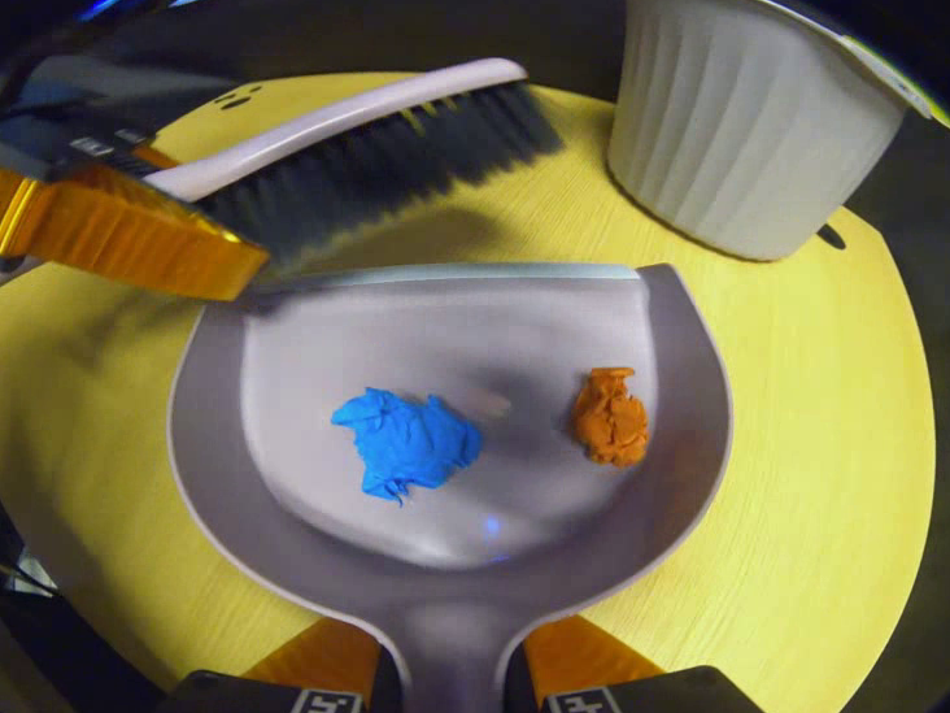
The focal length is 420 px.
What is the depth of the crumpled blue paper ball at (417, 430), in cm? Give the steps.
Actual size ≈ 4.4 cm
Opposite edges: (359, 458), (456, 413)
Size in the image = sqrt((456 - 359)^2 + (458 - 413)^2) = 107 px
Distance from the camera = focal length * actual size / size in the image = 420 * 4.4 / 107 = 17.3 cm
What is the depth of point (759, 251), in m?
0.192
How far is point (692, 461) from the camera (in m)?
0.130
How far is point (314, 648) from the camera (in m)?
0.094
